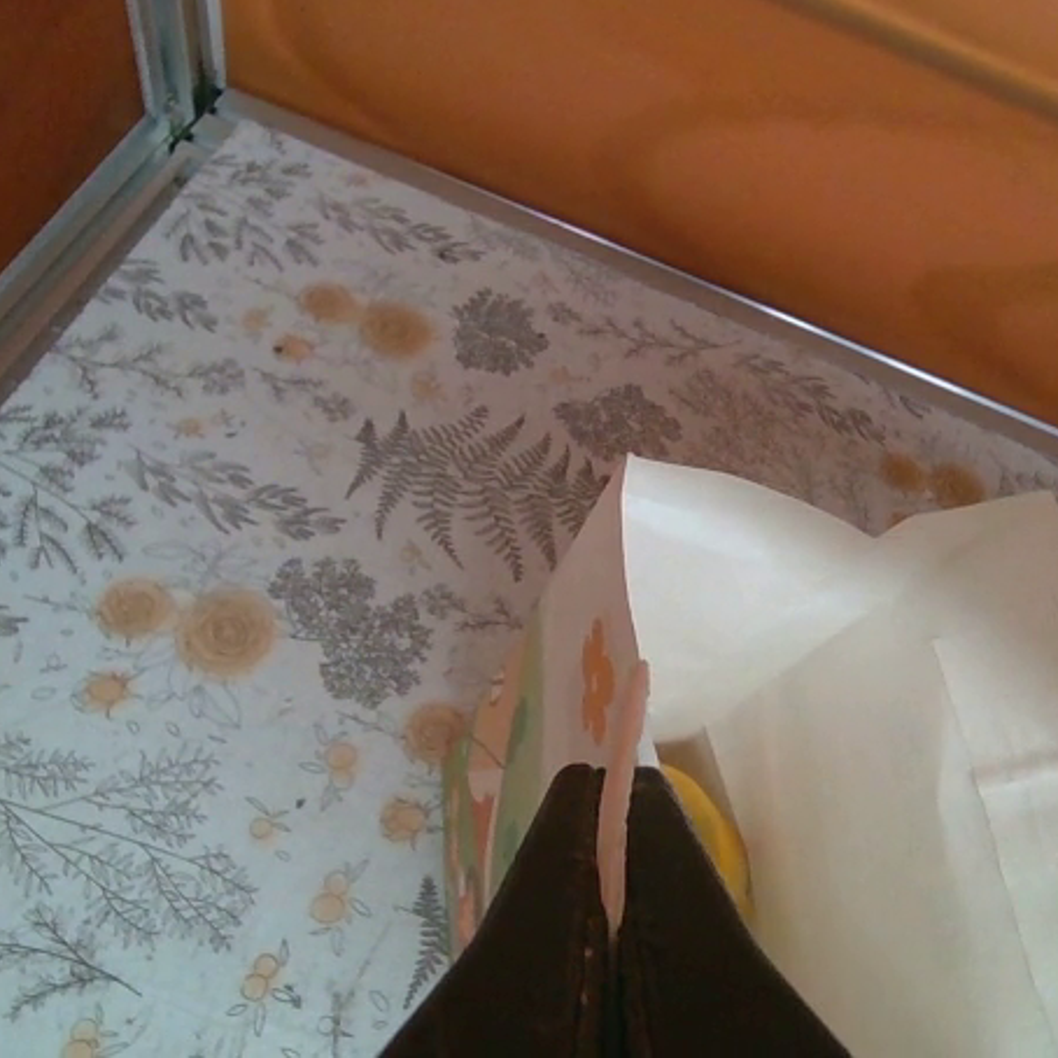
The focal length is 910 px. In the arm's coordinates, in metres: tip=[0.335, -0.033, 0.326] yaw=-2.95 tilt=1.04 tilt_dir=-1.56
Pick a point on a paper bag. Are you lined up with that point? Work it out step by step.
Paper bag: at (991, 889)
Spot straight below the gripper: (366, 980)
Gap right in the picture ≈ 0.118 m
Gap up in the picture ≈ 0.009 m
Picture right, in the arm's axes = (cos(yaw), sin(yaw)) = (cos(-2.95), sin(-2.95)) = (-0.982, -0.190)
Picture up, in the arm's axes = (-sin(yaw), cos(yaw)) = (0.190, -0.982)
Move = gap right * picture right + gap up * picture up = 0.118 * (-0.982, -0.190) + 0.009 * (0.190, -0.982) = (-0.114, -0.031) m
Goal = tip + move = (0.335, -0.033) + (-0.114, -0.031) = (0.221, -0.064) m
Distance to move = sqrt((-0.114)^2 + (-0.031)^2) = 0.118 m
Lined up (within 0.02 m)? 0.118 >= 0.02, so no
